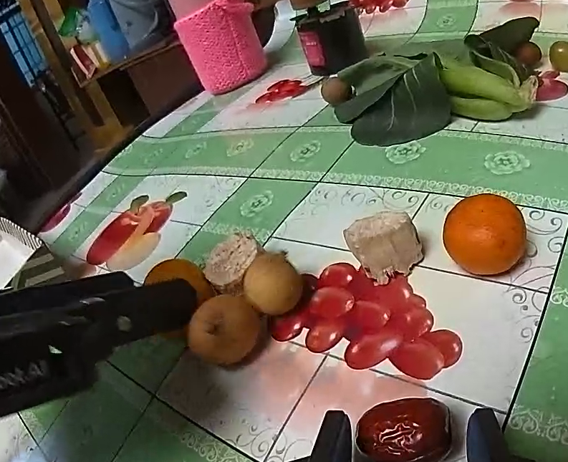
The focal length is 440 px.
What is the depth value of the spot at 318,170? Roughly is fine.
0.26 metres or so.
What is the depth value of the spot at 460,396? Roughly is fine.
0.12 metres or so.
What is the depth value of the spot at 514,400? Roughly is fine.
0.11 metres or so.
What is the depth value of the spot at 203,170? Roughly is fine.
0.33 metres or so.
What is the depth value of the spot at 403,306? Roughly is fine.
0.16 metres or so.
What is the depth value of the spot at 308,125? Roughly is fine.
0.31 metres or so.
